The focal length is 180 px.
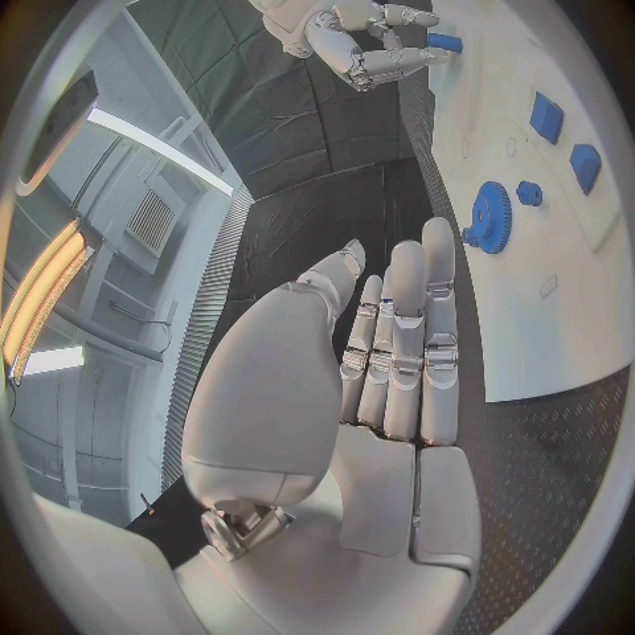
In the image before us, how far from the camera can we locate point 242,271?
1401 mm

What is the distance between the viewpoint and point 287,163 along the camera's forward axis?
1195 mm

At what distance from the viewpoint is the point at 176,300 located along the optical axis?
5.284ft

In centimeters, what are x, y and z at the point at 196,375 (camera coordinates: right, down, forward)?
(-100.9, 37.1, 125.9)

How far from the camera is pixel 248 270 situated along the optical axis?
136.7 cm

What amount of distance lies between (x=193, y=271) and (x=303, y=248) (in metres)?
1.42

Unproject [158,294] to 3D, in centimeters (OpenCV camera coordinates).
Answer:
(-188.8, -23.0, 161.1)

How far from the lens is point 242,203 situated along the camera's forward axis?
71.35 inches

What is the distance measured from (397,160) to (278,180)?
0.96 meters

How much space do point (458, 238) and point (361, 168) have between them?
1146mm

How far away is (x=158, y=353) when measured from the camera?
1.38 metres

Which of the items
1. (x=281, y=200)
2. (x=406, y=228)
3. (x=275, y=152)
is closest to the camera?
(x=406, y=228)

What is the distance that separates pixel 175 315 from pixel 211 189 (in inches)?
63.64

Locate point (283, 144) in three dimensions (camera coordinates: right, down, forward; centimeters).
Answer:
(-25.3, -99.8, 105.3)

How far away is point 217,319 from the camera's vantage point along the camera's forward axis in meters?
1.37

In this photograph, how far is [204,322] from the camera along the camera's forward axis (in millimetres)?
1443

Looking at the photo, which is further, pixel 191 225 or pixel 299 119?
pixel 191 225

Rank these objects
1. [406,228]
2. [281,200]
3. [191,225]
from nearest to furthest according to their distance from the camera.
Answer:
[406,228] < [281,200] < [191,225]

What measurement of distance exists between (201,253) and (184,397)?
1.28m

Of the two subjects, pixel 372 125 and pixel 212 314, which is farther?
pixel 212 314

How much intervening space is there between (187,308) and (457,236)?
209.5 centimetres

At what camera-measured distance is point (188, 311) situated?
5.178ft
